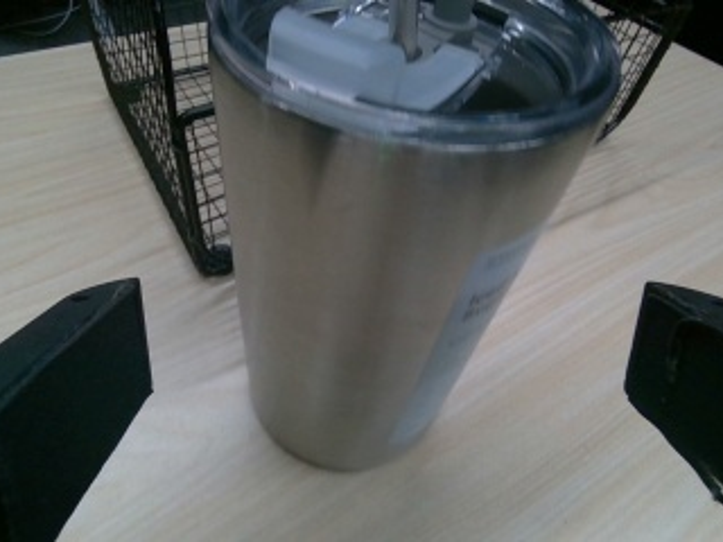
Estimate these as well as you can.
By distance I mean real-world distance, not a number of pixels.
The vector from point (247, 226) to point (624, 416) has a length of 0.201 m.
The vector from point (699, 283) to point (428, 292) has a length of 0.251 m.
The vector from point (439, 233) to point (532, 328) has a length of 0.173 m.
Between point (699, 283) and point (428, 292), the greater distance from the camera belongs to point (699, 283).
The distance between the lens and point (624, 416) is 0.230 m.
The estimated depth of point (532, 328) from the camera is 0.258 m.
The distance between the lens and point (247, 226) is 0.123 m.
